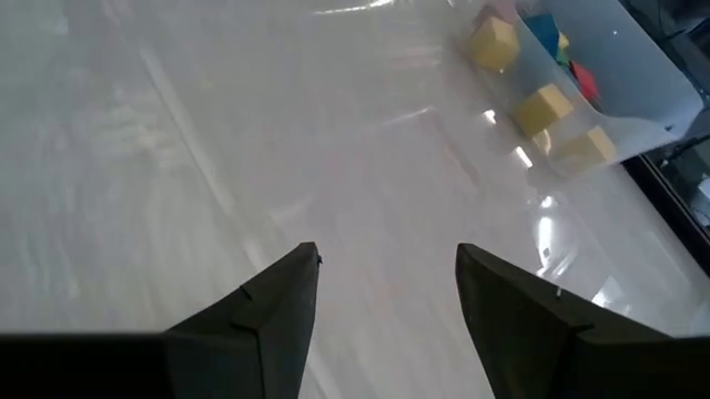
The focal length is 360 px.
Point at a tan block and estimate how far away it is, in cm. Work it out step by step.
Position in the image: (494, 45)
Edge pixels: (478, 28), (511, 61)
Span in pixels = sqrt((511 - 478)^2 + (61 - 28)^2) = 47 px
Physical span: about 4.3 cm
Distance from the camera = focal length * physical span / span in pixels = 360 * 4.3 / 47 = 32.9 cm
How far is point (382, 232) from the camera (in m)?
0.215
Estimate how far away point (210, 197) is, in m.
0.179
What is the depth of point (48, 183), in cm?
15.1
